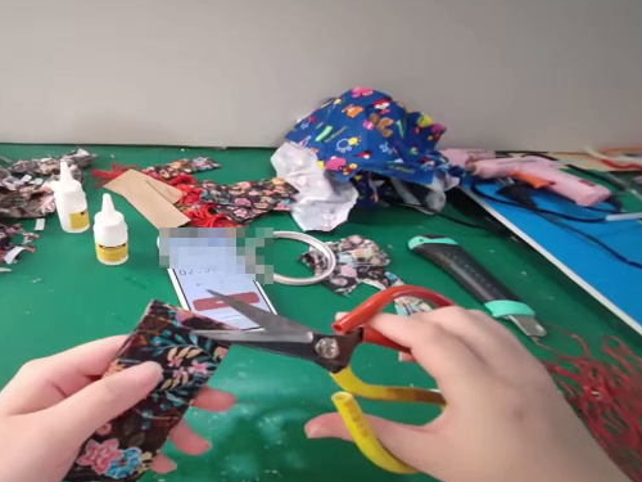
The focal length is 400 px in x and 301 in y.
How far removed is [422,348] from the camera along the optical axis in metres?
0.189

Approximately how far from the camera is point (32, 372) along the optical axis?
127 millimetres

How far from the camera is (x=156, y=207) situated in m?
0.418

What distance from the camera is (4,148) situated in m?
0.435

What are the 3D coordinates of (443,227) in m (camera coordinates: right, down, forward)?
(0.127, -0.018, 0.545)

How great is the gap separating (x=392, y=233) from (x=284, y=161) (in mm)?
170

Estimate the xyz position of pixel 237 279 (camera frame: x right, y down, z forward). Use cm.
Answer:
(-7.3, 4.6, 36.6)

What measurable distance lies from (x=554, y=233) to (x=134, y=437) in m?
0.517

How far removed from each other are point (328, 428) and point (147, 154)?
1.569ft

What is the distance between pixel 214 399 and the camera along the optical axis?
0.541ft

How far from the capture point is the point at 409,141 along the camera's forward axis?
0.527 metres

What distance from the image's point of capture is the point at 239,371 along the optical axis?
11.88 inches

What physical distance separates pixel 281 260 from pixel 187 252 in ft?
0.309

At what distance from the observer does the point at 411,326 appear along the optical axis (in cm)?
19.4

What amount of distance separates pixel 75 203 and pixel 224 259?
0.160m

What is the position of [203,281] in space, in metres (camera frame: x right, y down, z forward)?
(-0.102, 0.047, 0.350)

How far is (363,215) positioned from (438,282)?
12.9cm

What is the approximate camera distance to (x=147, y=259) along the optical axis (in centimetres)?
35.7
